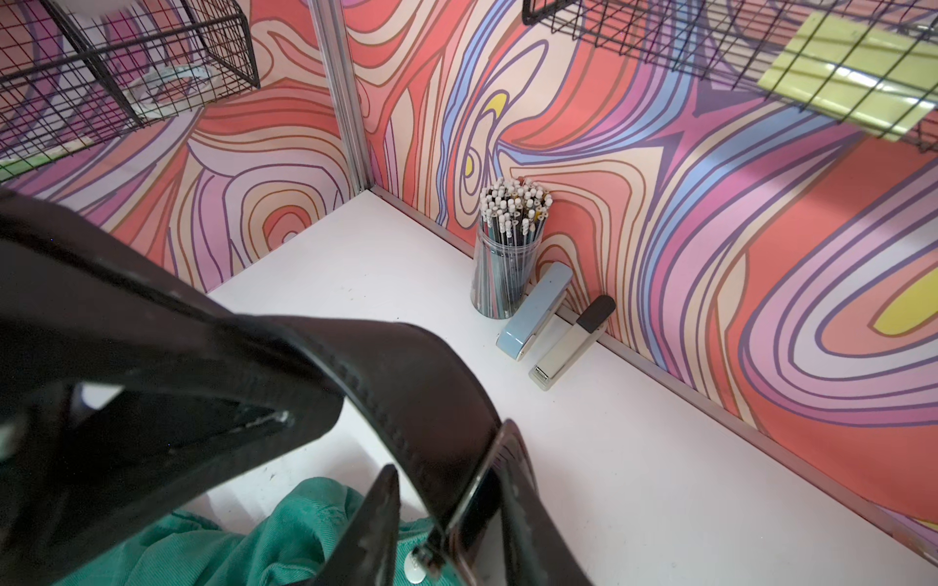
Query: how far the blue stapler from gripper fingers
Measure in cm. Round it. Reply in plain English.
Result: approx 40 cm
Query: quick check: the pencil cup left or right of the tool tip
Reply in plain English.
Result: Pretty sure it's right.
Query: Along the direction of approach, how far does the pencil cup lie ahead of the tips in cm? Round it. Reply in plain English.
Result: Approx. 34 cm.
